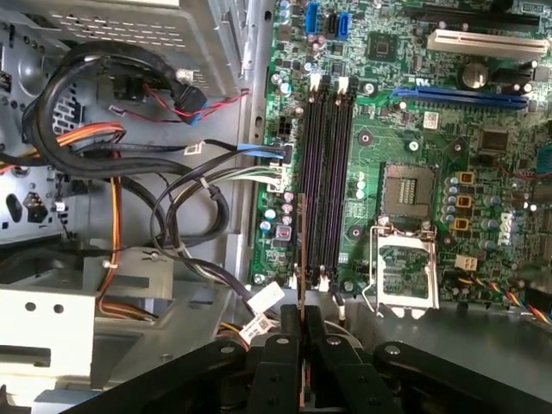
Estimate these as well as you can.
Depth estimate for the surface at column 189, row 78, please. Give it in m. 0.207
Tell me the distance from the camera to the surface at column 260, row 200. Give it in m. 0.269
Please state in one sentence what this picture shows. The picture shows the inside of an open computer case, with a green circuit board, bundled cables and grey metal panels, viewed from above a dark gripper.
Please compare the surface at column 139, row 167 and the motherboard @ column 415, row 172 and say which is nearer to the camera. surface at column 139, row 167
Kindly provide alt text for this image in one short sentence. A black gripper is positioned over the interior of an open desktop computer.
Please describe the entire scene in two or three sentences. A green motherboard occupies the right side of an open metal computer case, with dark memory slots and an open metal socket frame near its lower part. Black, orange and other coloured cables run across the grey metal structure on the left. A black gripper extends into view from the bottom, holding a thin, upright item between its jaws.
